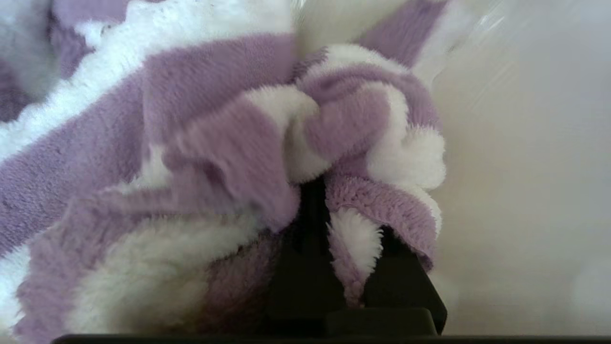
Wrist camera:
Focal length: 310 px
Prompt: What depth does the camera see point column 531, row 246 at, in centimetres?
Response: The camera is 14.4 centimetres from point column 531, row 246.

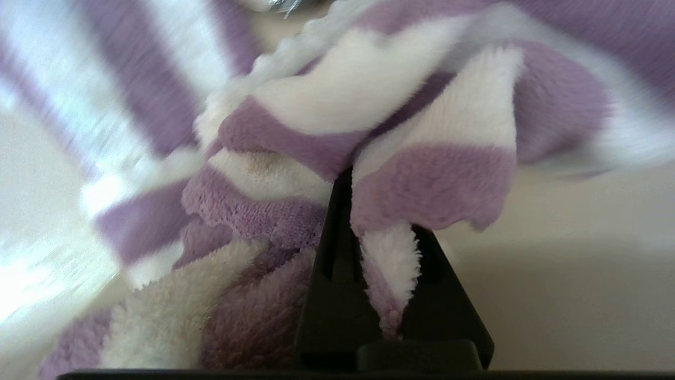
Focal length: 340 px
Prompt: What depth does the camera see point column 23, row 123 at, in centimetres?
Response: The camera is 17.1 centimetres from point column 23, row 123.

